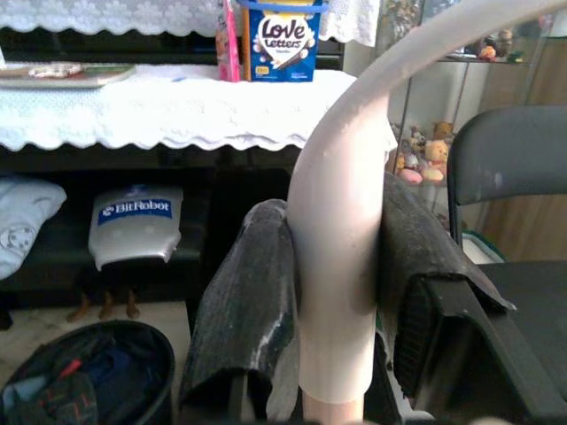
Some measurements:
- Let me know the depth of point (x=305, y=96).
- About 66.0 centimetres from the camera.
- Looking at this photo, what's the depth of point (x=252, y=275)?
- 6.2 centimetres.
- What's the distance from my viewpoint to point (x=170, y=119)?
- I'd say 64.1 centimetres.
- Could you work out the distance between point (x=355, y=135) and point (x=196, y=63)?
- About 88.9 centimetres.
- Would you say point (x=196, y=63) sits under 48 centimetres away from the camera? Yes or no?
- No
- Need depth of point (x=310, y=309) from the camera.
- 8.3 centimetres.
